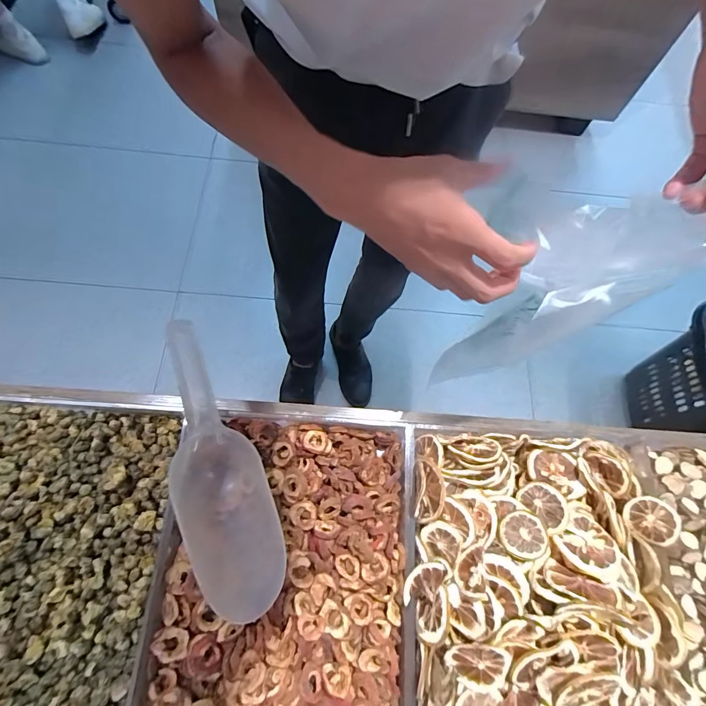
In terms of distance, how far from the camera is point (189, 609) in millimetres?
302

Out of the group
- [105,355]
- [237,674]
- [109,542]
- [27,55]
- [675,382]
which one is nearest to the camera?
[237,674]

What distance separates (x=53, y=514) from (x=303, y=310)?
0.565 meters

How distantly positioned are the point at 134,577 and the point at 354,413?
0.926 ft

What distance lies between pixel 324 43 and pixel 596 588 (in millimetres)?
514

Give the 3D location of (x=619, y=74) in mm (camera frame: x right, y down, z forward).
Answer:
(1042, -1087, 1515)

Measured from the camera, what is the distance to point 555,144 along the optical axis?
1.816 metres

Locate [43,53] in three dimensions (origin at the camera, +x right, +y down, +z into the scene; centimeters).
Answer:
(-137.4, -133.1, 172.0)

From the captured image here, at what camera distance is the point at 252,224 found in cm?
147.6

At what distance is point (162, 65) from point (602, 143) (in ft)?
6.927

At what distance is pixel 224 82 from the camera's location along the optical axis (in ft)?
1.059

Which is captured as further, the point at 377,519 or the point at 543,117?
the point at 543,117

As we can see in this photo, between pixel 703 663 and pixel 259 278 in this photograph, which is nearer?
pixel 703 663

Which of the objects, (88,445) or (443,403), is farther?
(443,403)

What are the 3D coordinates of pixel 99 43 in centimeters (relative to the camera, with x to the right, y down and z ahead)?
(-116.3, -141.6, 177.6)

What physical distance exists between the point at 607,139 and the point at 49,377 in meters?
2.501

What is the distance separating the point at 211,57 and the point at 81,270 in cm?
155.8

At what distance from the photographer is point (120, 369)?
1335 mm

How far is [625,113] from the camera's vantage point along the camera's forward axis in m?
1.778

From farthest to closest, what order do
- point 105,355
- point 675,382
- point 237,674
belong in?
point 105,355, point 675,382, point 237,674

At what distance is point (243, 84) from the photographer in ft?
1.074

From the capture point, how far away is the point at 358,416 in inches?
19.83

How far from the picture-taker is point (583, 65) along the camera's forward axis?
1.566 meters
